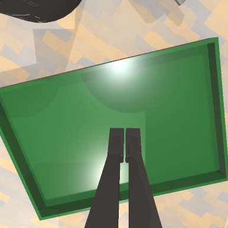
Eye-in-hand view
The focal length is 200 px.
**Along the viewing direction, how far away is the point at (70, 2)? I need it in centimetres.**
12.5 centimetres

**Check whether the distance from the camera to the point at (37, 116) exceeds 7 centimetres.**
yes

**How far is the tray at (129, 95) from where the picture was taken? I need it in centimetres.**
15.9 centimetres

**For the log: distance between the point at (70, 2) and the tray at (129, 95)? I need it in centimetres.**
7.4 centimetres

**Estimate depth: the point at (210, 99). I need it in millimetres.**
158 millimetres

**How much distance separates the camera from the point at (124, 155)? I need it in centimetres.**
17.6 centimetres

